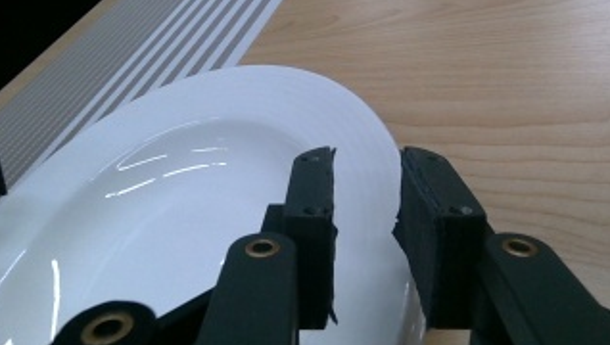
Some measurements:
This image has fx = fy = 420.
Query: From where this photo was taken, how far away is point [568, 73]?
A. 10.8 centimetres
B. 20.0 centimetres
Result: B.
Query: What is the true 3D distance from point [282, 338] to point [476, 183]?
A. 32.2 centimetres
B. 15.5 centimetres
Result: B.
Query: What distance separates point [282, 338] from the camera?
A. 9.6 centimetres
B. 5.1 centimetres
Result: B.
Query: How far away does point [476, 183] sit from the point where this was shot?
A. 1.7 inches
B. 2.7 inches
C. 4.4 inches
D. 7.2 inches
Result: D.
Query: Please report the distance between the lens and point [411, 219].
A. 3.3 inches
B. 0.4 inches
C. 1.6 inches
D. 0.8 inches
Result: A.
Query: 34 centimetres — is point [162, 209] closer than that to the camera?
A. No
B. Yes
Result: B.
